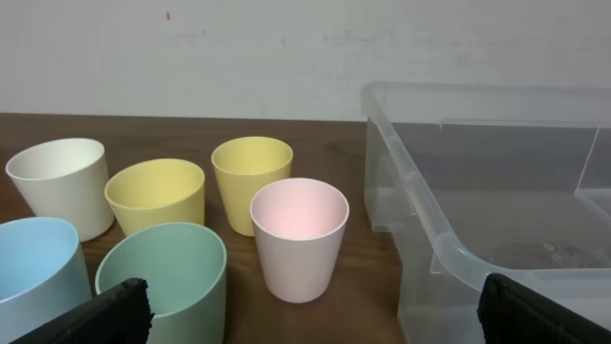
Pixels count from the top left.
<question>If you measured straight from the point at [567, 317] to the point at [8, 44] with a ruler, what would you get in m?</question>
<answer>0.735</answer>
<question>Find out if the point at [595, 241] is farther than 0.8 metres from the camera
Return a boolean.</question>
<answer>False</answer>
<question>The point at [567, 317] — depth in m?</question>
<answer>0.062</answer>
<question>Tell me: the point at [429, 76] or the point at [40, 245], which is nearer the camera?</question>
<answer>point at [40, 245]</answer>
